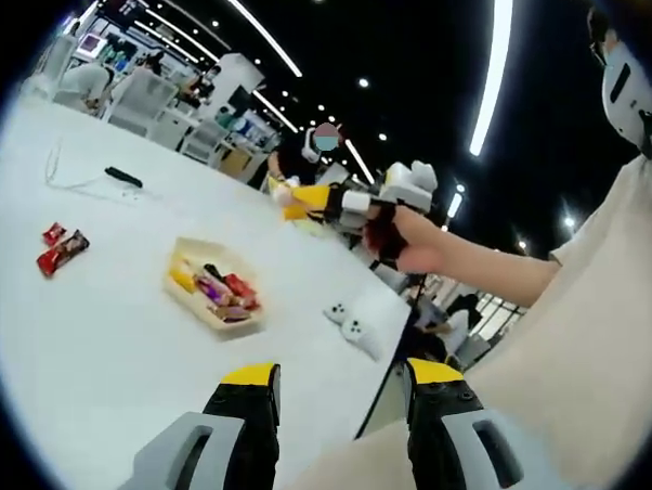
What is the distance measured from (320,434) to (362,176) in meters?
5.24

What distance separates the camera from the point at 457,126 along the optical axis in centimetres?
260.3

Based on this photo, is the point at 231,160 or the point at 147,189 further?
the point at 231,160

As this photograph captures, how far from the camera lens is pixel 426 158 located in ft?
12.61

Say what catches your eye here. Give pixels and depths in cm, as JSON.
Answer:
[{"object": "packet", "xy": [277, 188], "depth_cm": 29.7}]

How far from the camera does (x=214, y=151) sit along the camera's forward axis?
107.24 inches

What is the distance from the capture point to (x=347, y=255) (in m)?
1.65

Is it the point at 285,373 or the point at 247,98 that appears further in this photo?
the point at 247,98

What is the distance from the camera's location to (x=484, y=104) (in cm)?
143.3

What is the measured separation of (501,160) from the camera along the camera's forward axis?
232.0 centimetres

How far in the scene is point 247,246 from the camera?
24.42 inches

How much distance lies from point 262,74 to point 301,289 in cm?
537.5

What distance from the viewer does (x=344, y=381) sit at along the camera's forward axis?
0.39 m

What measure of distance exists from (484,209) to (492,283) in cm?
428.6

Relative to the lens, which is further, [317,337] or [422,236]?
[317,337]

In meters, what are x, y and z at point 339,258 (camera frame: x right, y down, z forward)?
(0.080, 0.080, 1.364)

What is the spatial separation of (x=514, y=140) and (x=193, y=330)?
128.87 inches

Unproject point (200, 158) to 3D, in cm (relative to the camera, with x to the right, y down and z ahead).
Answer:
(-166.7, -115.3, 258.1)
